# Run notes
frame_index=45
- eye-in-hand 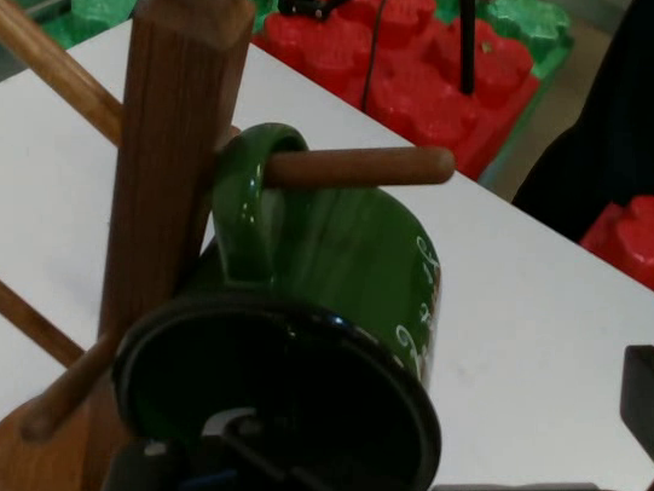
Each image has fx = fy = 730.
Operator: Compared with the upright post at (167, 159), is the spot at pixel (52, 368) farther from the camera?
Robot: Yes
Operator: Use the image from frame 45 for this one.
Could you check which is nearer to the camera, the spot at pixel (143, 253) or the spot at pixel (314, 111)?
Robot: spot at pixel (143, 253)
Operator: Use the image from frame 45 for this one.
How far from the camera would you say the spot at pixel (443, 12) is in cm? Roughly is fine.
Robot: 101
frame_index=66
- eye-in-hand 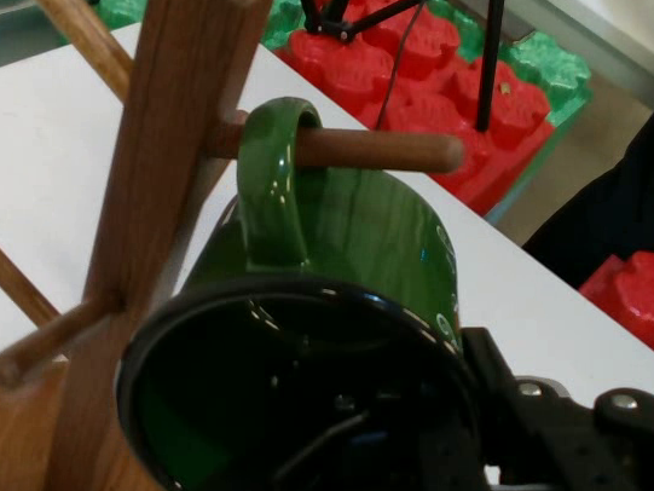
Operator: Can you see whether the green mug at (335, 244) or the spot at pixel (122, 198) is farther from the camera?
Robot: spot at pixel (122, 198)
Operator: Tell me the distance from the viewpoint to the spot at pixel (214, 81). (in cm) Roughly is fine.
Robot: 17
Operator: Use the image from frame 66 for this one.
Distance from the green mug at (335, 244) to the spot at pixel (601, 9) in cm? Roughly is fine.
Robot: 108
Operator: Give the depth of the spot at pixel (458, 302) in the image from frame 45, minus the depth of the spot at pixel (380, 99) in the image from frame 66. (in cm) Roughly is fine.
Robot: -29
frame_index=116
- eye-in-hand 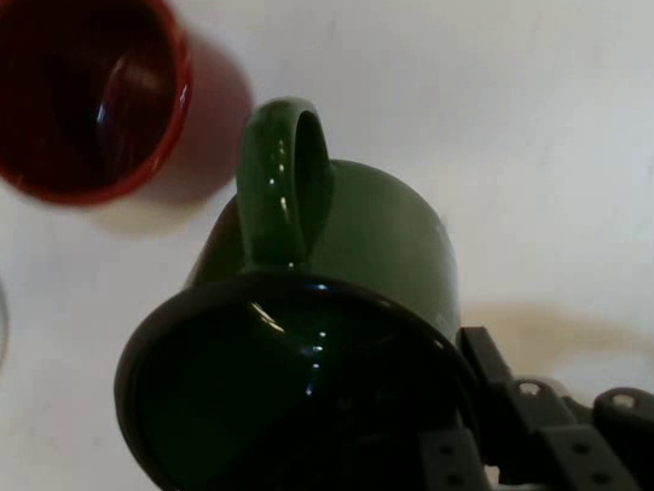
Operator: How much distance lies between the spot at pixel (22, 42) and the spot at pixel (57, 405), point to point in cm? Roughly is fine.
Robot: 18
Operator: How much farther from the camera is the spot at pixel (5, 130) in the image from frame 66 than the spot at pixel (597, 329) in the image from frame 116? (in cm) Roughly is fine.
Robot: 23
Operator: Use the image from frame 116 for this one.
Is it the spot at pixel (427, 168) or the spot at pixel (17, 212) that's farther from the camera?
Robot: spot at pixel (17, 212)
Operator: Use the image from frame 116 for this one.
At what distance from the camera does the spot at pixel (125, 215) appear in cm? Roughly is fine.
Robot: 37
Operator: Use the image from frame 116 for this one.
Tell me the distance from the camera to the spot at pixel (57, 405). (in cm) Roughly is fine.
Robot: 38
